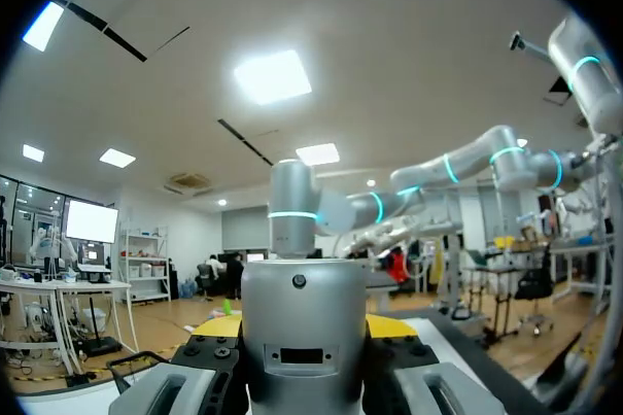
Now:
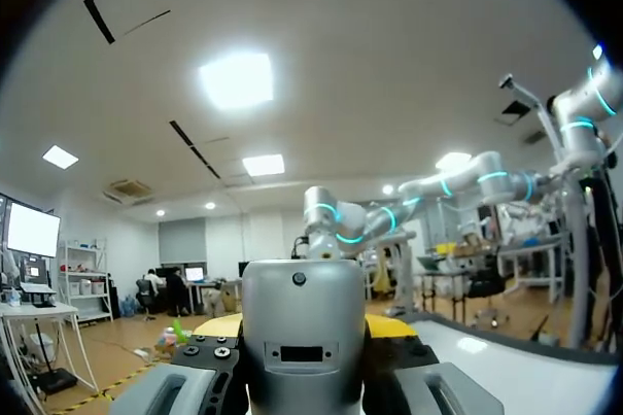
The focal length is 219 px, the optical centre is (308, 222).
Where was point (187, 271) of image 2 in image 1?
[249, 257]
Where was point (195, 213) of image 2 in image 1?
[256, 202]
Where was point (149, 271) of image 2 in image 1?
[211, 256]
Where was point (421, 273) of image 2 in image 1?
[471, 267]
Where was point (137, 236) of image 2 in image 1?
[199, 224]
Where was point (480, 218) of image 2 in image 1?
[540, 211]
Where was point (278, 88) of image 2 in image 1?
[313, 79]
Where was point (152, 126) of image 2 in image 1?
[202, 125]
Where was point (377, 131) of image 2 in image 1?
[425, 115]
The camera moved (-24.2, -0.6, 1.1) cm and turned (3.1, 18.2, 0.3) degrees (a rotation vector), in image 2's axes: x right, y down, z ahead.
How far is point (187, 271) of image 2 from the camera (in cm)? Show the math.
Same point in image 1: (249, 257)
Lens distortion: too large to triangulate
Estimated depth ≈ 475.0 cm
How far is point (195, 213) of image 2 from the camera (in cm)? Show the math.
Same point in image 1: (256, 202)
Lens distortion: too large to triangulate
Estimated depth ≈ 484.8 cm
